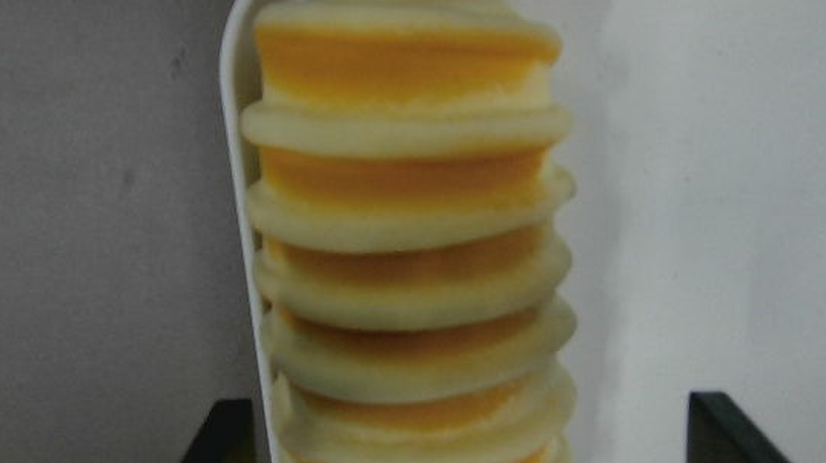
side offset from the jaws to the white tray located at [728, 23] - Right 2.2 in.
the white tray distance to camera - 6.1 in.
